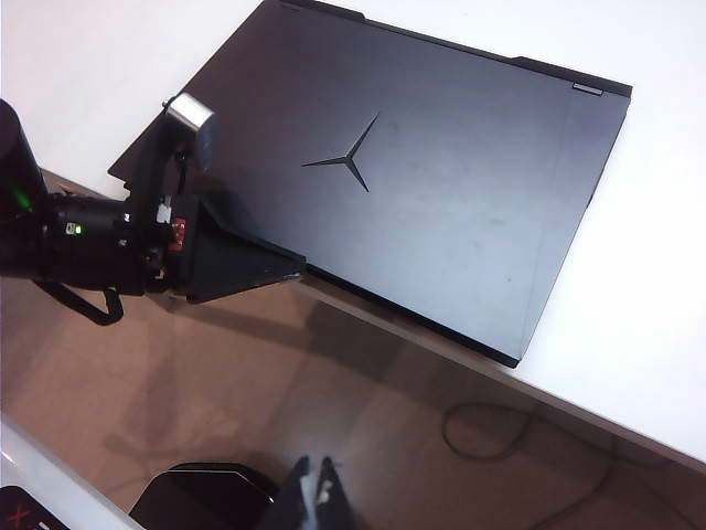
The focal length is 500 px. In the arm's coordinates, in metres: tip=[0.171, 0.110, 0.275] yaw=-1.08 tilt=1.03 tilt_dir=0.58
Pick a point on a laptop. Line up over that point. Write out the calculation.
Laptop: pixel (430, 168)
Where the gripper would land: (406, 504)
Gap right in the image ≈ 0.026 m
Gap up in the image ≈ 0.244 m
Image right, in the arm's axes = (cos(yaw), sin(yaw)) = (cos(-1.08), sin(-1.08)) = (0.471, -0.882)
Image up, in the arm's axes = (-sin(yaw), cos(yaw)) = (0.882, 0.471)
Move = gap right × image right + gap up × image up = 0.026 × (0.471, -0.882) + 0.244 × (0.882, 0.471) = (0.227, 0.092) m
Target = tip + move = (0.171, 0.110) + (0.227, 0.092) = (0.398, 0.202) m
Distance to move = √(0.227² + 0.092²) = 0.245 m
Lined up before the move (within 0.02 m)? 0.245 ≥ 0.02, so no
